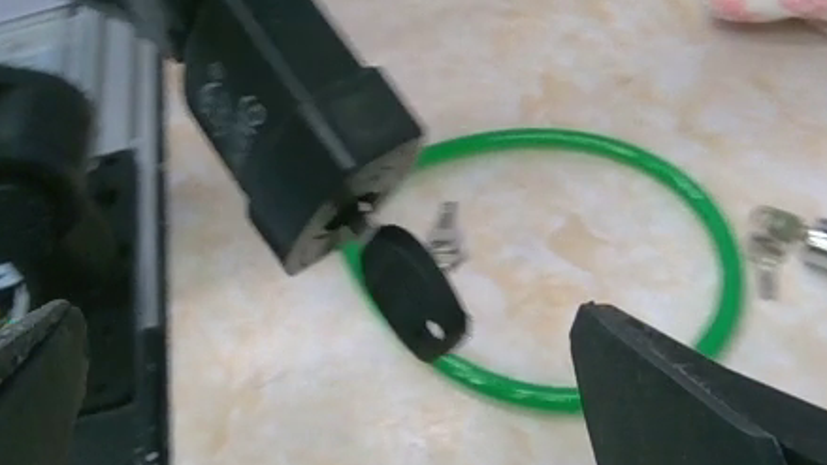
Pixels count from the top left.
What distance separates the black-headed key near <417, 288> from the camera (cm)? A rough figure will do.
around 16 centimetres
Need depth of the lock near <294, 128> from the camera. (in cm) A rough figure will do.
around 15 centimetres
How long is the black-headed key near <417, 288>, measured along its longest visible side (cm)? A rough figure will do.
around 3 centimetres
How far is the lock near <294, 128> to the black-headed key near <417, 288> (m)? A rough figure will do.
around 0.04 metres
